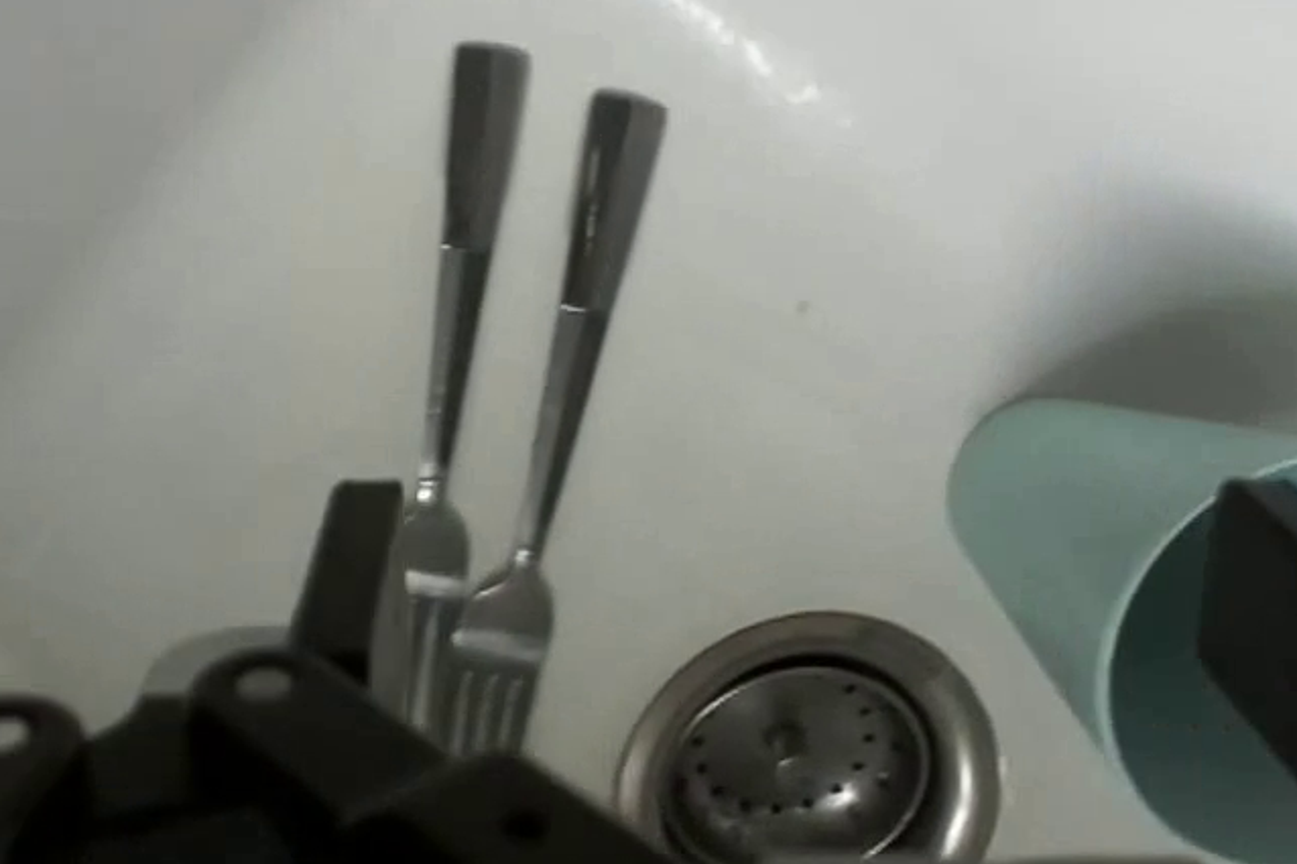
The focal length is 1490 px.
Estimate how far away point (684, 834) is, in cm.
43.8
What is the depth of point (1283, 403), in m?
0.372
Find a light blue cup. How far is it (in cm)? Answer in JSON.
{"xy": [1082, 478], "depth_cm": 35.4}
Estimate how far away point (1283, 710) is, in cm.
14.5
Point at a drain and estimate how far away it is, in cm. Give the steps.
Location: (812, 749)
Endpoints: (628, 749), (990, 733)
Apparent size = sqrt((990 - 628)**2 + (749 - 733)**2) = 362 px
True size ~ 10.8 cm
Depth = focal length * true size / apparent size = 1490 * 10.8 / 362 = 44.5 cm
